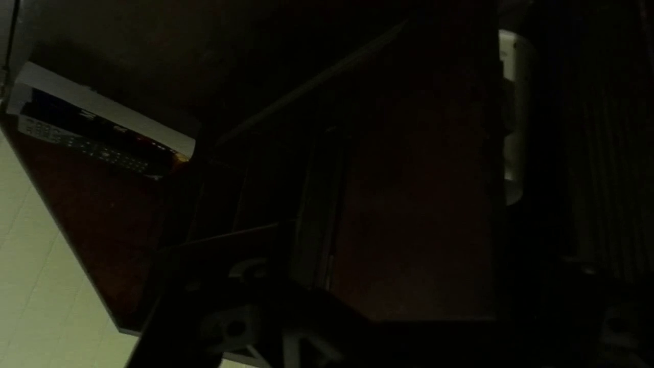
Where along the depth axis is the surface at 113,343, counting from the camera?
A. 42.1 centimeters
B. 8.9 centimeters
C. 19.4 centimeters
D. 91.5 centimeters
D

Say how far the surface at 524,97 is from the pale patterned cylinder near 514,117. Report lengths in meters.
0.021 meters

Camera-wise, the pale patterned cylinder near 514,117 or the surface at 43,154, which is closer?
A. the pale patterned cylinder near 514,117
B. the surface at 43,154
A

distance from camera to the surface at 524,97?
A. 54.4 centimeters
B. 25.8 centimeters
B

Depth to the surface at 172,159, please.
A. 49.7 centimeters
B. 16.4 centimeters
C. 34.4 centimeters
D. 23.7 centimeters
A

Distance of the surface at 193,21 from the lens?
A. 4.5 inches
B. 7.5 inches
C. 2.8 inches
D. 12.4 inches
D

